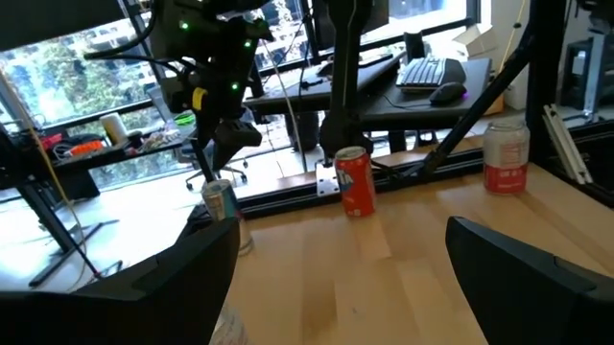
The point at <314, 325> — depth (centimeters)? Depth: 39.3 centimeters.
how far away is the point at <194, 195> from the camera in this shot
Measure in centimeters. Approximately 301.5 centimeters.
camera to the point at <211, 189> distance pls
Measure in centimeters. The point at <211, 189> sits about 52.4 centimeters away.
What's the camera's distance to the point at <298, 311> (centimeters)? Depth: 41.7 centimeters.
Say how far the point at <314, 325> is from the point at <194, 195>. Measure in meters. Estimated: 2.854 meters.
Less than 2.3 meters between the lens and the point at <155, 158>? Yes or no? No.
